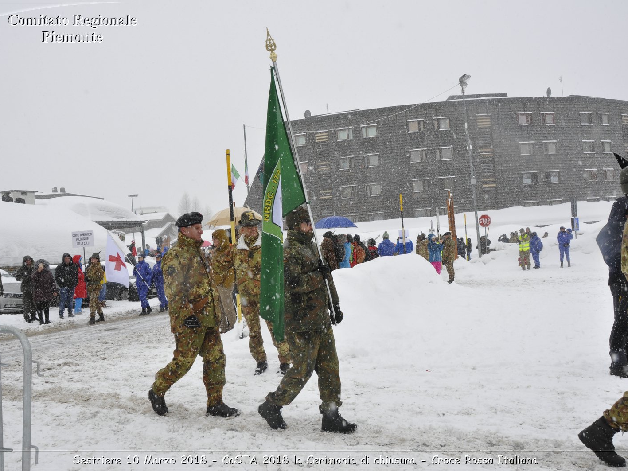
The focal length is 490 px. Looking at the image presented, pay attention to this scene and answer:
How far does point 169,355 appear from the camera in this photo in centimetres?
774

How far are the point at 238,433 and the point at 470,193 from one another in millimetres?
45217

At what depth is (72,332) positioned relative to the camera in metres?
11.7

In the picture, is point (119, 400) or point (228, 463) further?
point (119, 400)

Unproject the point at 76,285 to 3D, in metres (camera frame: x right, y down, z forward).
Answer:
(-7.24, 1.51, 14.90)

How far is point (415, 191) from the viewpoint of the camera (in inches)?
1843

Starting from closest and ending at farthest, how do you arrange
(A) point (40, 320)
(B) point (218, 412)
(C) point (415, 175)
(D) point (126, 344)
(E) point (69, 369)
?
(B) point (218, 412) < (E) point (69, 369) < (D) point (126, 344) < (A) point (40, 320) < (C) point (415, 175)

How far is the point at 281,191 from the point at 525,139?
160 ft

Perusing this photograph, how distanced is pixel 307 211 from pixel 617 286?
11.8 feet

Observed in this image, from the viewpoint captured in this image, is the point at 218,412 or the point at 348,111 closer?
the point at 218,412

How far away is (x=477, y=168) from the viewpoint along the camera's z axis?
153ft

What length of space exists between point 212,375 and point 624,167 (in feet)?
12.6

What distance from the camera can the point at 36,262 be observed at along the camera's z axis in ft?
47.9

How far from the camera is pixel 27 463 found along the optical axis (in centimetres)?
300

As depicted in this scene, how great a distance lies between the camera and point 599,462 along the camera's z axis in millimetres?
3339

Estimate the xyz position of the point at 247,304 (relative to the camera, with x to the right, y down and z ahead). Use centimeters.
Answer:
(-83, 86, 613)

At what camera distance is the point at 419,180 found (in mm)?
46705

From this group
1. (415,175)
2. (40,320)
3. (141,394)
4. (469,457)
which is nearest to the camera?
(469,457)

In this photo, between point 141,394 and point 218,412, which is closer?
point 218,412

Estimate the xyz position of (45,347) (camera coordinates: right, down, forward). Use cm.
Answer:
(-518, 216, 942)

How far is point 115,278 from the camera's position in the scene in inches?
560

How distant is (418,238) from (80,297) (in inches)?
514

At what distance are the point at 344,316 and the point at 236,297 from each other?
9.32ft
